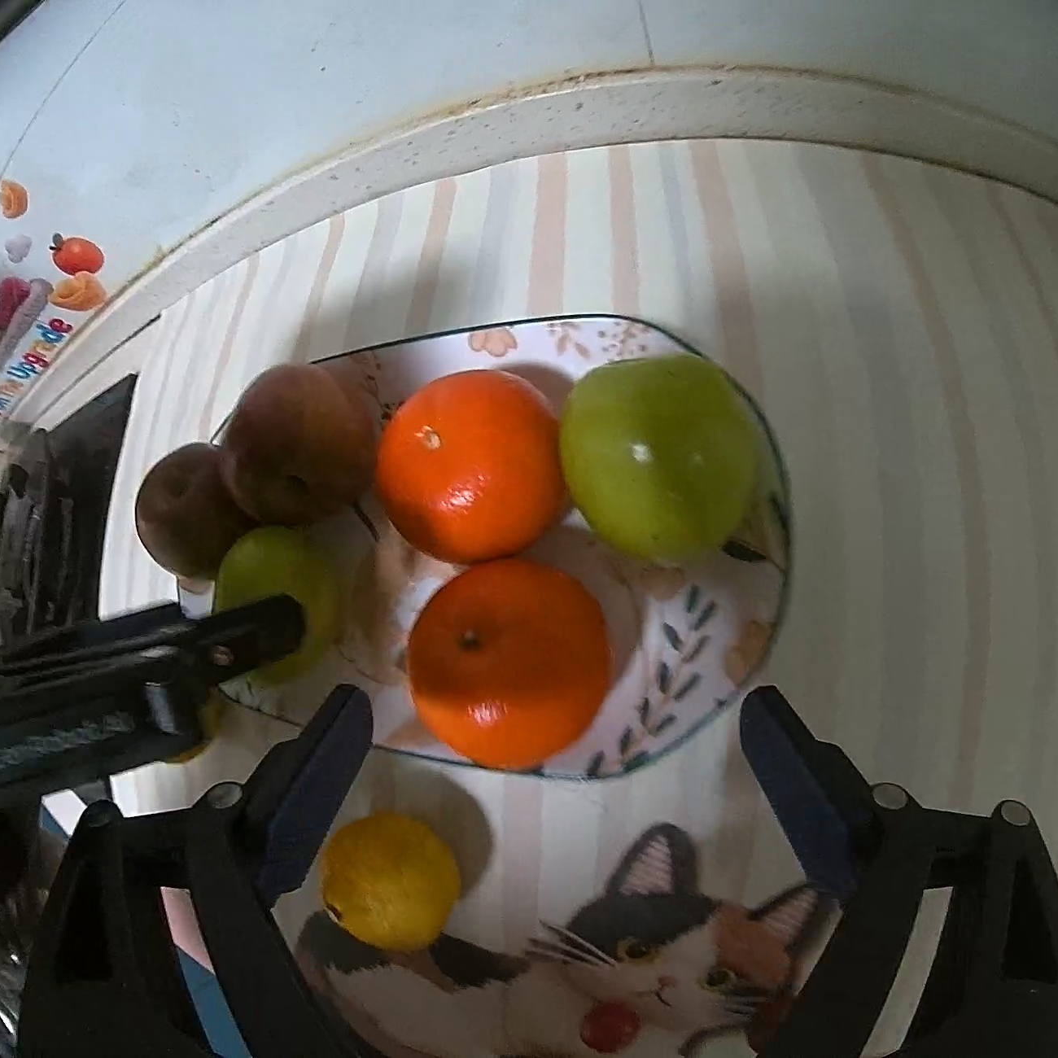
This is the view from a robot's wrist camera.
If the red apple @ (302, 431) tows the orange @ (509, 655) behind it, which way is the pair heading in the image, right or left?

left

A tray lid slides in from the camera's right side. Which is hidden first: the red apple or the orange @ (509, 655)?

the orange

